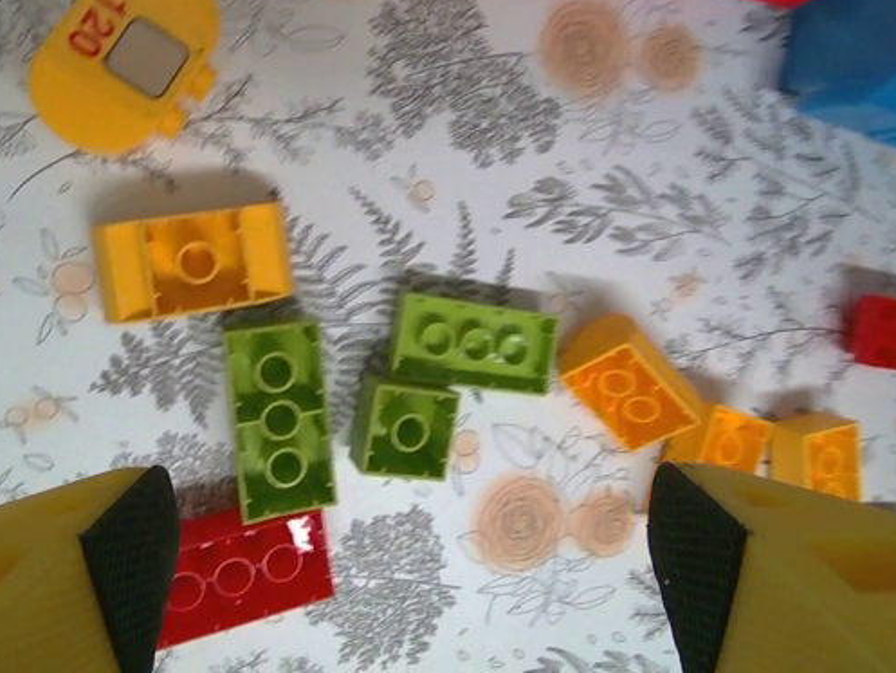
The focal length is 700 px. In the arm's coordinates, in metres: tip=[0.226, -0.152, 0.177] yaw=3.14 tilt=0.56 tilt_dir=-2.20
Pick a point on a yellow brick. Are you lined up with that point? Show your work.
Yellow brick: at (192, 264)
Where the gripper would land: (258, 344)
Gap right in the image ≈ -0.020 m
Gap up in the image ≈ 0.028 m
Image right, in the arm's axes = (cos(yaw), sin(yaw)) = (cos(3.14), sin(3.14)) = (-1.000, 0.002)
Image up, in the arm's axes = (-sin(yaw), cos(yaw)) = (-0.002, -1.000)
Move = gap right * image right + gap up * image up = -0.020 * (-1.000, 0.002) + 0.028 * (-0.002, -1.000) = (0.020, -0.028) m
Goal = tip + move = (0.226, -0.152) + (0.020, -0.028) = (0.246, -0.180) m
Length of the move = sqrt(0.020^2 + (-0.028)^2) = 0.034 m
Lined up (within 0.02 m)? 0.034 >= 0.02, so no
